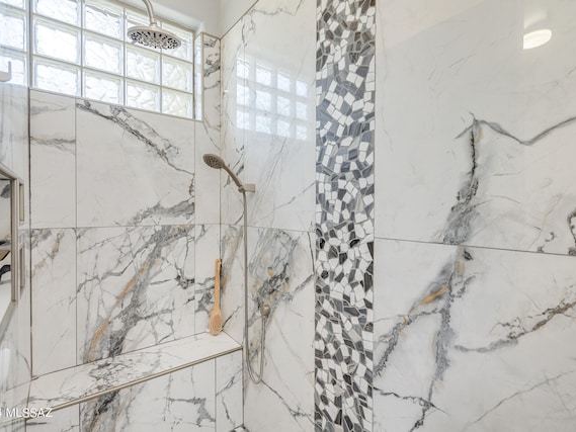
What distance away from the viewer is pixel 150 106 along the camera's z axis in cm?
180

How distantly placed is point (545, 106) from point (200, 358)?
1714 mm

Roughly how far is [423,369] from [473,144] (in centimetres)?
63

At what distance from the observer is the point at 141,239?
1.70 metres

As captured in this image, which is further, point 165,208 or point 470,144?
point 165,208

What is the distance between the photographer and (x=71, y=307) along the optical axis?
1.50 metres

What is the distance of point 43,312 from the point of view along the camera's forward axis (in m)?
1.43

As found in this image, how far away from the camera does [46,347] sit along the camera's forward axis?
1.44 meters

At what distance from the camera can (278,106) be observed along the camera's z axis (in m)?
1.42

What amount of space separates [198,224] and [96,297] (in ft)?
2.21

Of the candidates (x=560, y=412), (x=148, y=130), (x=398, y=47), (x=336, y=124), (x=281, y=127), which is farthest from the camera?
(x=148, y=130)

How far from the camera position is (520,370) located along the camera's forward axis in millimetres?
651

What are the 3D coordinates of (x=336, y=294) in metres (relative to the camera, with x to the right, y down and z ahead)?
(0.19, 0.30, 1.11)

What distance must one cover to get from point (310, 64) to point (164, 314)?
1596mm

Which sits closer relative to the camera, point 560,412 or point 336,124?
point 560,412

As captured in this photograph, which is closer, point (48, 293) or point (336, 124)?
point (336, 124)

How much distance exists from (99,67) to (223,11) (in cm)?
85

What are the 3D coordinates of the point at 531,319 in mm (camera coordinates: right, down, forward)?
(535, 226, 636)

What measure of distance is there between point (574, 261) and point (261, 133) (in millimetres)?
1308

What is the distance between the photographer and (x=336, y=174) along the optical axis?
1105mm

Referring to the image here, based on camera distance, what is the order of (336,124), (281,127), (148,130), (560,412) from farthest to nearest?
(148,130), (281,127), (336,124), (560,412)

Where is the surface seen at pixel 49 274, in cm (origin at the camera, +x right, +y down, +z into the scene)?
(-118, 29, 145)

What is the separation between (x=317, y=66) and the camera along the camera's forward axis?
1.19 m
